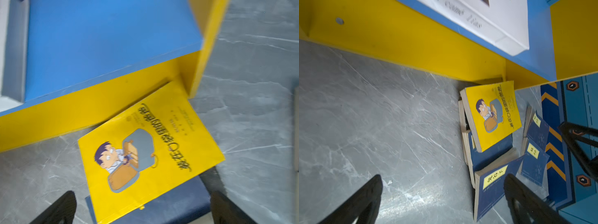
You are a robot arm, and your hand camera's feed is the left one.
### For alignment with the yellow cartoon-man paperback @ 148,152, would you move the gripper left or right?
Right.

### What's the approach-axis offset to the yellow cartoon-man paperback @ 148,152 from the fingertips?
Around 11.6 centimetres.

